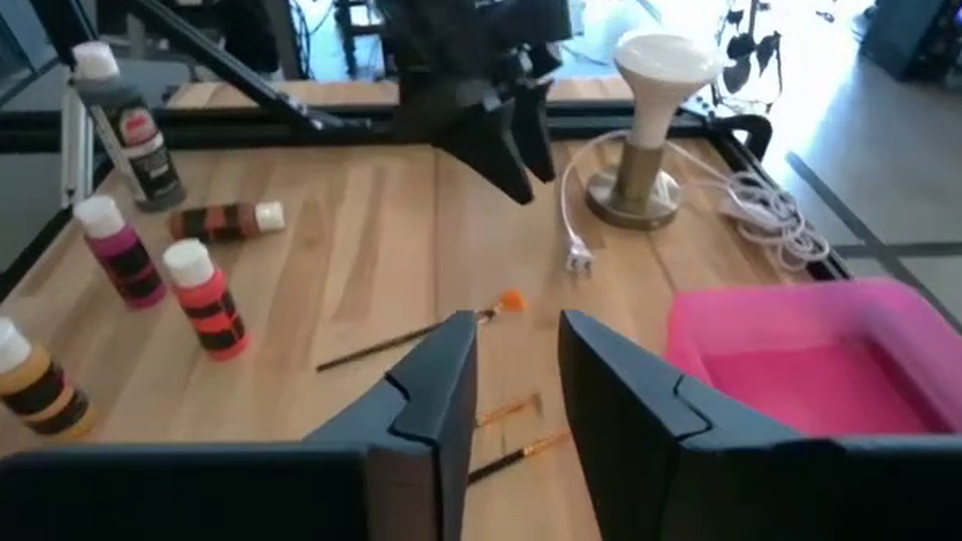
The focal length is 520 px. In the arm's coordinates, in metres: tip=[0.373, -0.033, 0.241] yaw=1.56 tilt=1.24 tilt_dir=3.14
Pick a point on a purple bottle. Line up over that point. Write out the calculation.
Purple bottle: at (113, 238)
Going straight down, the gripper lands: below the image
Error right in the image ≈ -0.295 m
Error up in the image ≈ 0.239 m
Image right, in the arm's axes = (cos(yaw), sin(yaw)) = (cos(1.56), sin(1.56)) = (0.011, 1.000)
Image up, in the arm's axes = (-sin(yaw), cos(yaw)) = (-1.000, 0.011)
Move = error right · image right + error up · image up = -0.295 · (0.011, 1.000) + 0.239 · (-1.000, 0.011) = (-0.242, -0.292) m
New position = tip + move = (0.373, -0.033) + (-0.242, -0.292) = (0.131, -0.325) m
Distance to move = √((-0.242)² + (-0.292)²) = 0.379 m
Lined up already (within 0.02 m)? 0.379 ≥ 0.02, so no
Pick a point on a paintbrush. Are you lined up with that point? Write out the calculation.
Paintbrush: at (511, 301)
Going straight down, the gripper lands: below the image
Error right in the image ≈ 0.011 m
Error up in the image ≈ 0.249 m
Image right, in the arm's axes = (cos(yaw), sin(yaw)) = (cos(1.56), sin(1.56)) = (0.011, 1.000)
Image up, in the arm's axes = (-sin(yaw), cos(yaw)) = (-1.000, 0.011)
Move = error right · image right + error up · image up = 0.011 · (0.011, 1.000) + 0.249 · (-1.000, 0.011) = (-0.249, 0.014) m
New position = tip + move = (0.373, -0.033) + (-0.249, 0.014) = (0.124, -0.019) m
Distance to move = √((-0.249)² + 0.014²) = 0.249 m
Lined up (within 0.02 m)? 0.249 ≥ 0.02, so no
